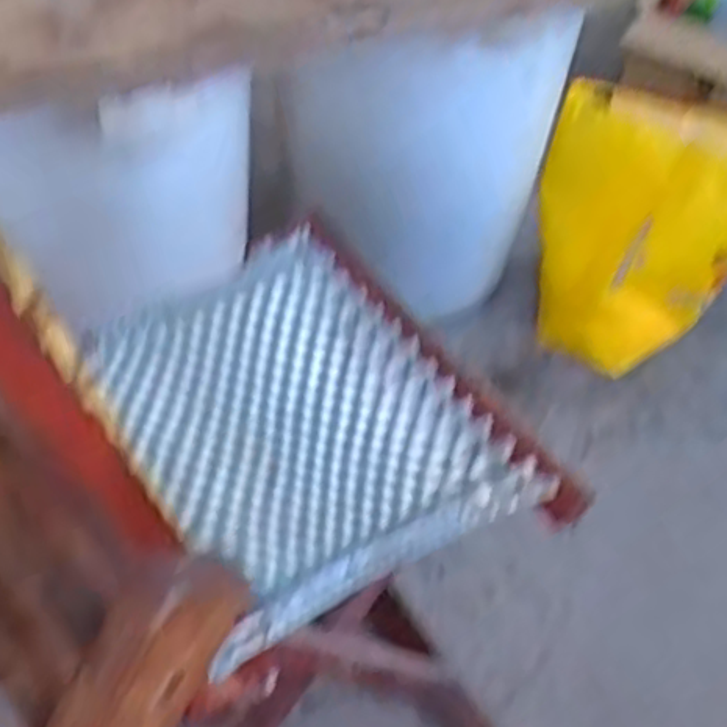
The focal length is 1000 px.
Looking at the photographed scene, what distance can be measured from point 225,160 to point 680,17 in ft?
3.235

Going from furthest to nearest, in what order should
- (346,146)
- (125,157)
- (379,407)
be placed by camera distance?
(346,146) > (125,157) > (379,407)

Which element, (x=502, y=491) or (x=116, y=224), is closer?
(x=502, y=491)

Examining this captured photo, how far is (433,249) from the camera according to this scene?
3.933 ft

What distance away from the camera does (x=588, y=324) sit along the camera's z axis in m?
1.266

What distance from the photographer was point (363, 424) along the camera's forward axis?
752mm

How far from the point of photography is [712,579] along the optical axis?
1131 millimetres

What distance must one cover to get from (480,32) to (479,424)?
446 mm

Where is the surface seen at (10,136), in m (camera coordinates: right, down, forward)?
(-0.304, -0.195, 0.864)

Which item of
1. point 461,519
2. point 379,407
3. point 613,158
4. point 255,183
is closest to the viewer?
point 461,519

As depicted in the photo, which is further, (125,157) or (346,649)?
(125,157)

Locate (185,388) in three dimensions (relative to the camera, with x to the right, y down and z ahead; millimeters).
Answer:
(-137, 19, 766)

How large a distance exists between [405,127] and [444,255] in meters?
0.222

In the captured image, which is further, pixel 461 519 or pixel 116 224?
pixel 116 224

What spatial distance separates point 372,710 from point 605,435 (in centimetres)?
48.4

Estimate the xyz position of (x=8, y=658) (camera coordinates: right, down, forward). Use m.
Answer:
(-0.147, 0.123, 0.411)

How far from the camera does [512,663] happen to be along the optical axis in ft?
3.432

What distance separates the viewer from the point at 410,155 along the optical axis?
41.90 inches

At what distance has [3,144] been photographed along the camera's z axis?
86.8cm

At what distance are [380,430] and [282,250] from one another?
7.92 inches

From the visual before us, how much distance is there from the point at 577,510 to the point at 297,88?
0.504 meters

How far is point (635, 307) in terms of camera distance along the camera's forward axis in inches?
49.37

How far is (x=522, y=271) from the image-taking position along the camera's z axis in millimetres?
1388
